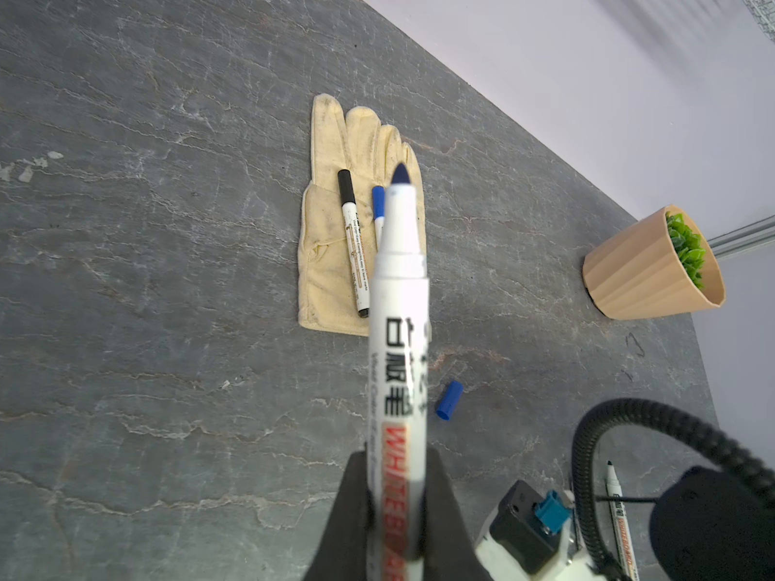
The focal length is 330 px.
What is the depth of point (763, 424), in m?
0.541
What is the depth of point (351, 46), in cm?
41.7
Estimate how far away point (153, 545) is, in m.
0.189
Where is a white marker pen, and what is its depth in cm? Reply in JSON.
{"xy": [397, 340], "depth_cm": 6.6}
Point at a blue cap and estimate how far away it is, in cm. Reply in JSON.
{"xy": [453, 394], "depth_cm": 30.9}
